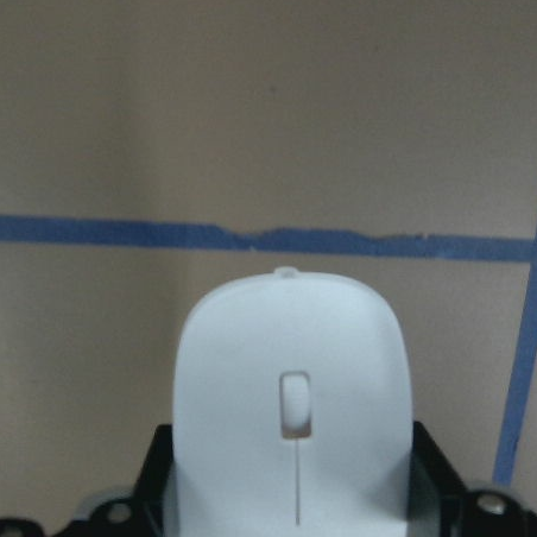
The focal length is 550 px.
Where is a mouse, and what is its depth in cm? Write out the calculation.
Position in the image: (294, 417)
Opposite edges: (174, 402), (411, 402)
Apparent size = 411 − 174 = 237 px
Physical size ≈ 5.8 cm
Depth = focal length × physical size ÷ apparent size = 550 × 5.8 ÷ 237 = 13.5 cm
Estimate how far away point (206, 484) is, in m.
0.134
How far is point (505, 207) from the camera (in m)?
0.216
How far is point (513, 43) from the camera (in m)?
0.201
